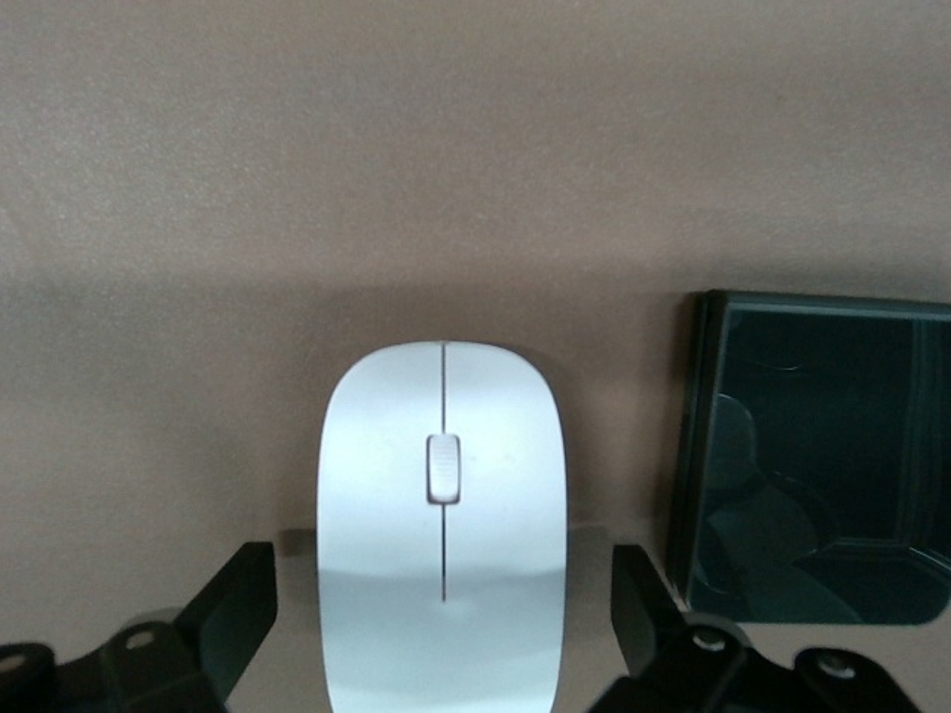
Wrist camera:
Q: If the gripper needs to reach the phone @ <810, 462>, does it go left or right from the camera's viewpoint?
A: right
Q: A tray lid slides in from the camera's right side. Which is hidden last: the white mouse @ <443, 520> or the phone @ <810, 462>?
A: the white mouse
